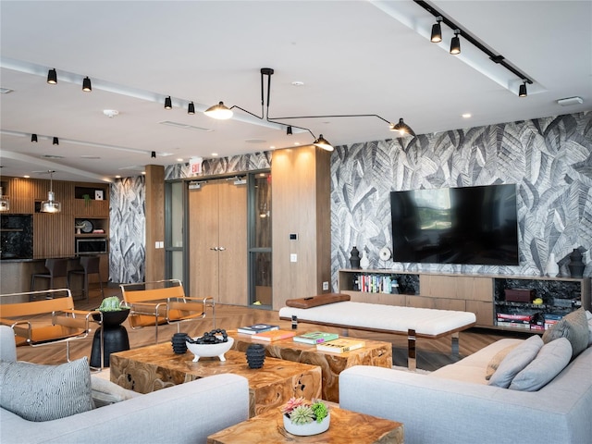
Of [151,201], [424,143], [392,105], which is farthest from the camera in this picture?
[151,201]

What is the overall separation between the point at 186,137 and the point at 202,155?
187 centimetres

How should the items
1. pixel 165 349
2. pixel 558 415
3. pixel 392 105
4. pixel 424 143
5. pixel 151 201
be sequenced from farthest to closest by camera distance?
pixel 151 201, pixel 424 143, pixel 392 105, pixel 165 349, pixel 558 415

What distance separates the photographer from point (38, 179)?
42.5 ft

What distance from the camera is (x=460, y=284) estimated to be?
6.93 meters

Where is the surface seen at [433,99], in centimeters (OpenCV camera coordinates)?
(150, -134, 577)

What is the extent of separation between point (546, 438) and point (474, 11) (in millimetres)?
2734

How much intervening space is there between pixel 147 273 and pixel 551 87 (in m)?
8.24

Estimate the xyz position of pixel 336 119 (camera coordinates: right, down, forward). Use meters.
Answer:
(0.51, -1.30, 6.71)

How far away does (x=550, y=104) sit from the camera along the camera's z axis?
6.05 metres

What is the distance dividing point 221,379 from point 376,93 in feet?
12.9

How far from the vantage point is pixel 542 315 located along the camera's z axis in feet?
21.4

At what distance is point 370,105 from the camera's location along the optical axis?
19.7ft

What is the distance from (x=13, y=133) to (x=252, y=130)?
11.3ft

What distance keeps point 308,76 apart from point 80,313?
10.3 ft

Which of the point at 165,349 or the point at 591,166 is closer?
the point at 165,349

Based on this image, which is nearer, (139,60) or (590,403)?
(590,403)

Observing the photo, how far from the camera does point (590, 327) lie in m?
3.23

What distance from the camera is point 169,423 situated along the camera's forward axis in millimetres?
2061

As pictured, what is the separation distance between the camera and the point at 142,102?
5.86m

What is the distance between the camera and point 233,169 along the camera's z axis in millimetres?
9789

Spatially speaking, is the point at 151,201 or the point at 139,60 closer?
the point at 139,60

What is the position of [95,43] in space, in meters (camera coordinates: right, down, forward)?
(-1.55, -1.38, 4.10)
